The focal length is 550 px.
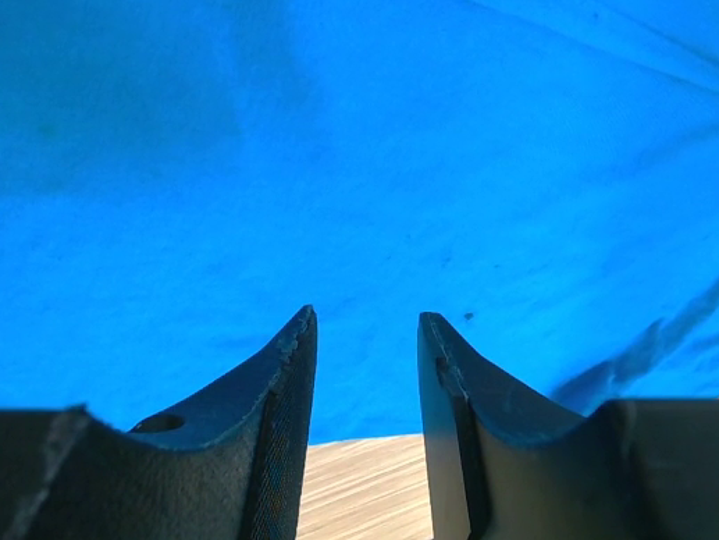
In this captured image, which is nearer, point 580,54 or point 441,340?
point 441,340

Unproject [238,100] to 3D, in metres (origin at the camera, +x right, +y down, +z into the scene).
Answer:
(-0.039, -0.054, 0.175)

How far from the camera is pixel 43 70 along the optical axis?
15.1cm

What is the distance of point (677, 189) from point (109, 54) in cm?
27.6

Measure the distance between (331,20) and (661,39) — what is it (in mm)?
146

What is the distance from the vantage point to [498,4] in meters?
0.185

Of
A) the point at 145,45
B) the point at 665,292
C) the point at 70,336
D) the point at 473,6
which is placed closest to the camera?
the point at 145,45

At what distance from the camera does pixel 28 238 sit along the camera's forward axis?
17.8 cm

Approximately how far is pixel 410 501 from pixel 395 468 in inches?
2.07

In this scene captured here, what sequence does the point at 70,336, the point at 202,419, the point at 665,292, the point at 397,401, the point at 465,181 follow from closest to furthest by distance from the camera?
1. the point at 202,419
2. the point at 70,336
3. the point at 465,181
4. the point at 397,401
5. the point at 665,292

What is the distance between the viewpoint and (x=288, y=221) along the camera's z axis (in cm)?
20.9

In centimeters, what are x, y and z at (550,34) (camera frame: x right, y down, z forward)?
(7.2, -8.9, 20.0)

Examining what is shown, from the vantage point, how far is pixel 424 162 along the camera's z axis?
0.215 m

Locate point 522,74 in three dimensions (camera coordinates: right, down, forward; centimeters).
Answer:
(6.3, -7.6, 20.7)

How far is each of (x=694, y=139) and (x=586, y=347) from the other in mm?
144

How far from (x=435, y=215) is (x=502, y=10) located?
0.085 meters

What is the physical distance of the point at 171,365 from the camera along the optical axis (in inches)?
9.12

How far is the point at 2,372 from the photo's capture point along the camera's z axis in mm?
204

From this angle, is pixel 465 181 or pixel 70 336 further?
pixel 465 181

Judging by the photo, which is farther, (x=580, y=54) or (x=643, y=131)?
(x=643, y=131)

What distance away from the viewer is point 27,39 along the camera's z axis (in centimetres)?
14.5

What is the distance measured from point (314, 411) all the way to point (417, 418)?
0.233 ft

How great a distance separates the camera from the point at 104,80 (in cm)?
15.8
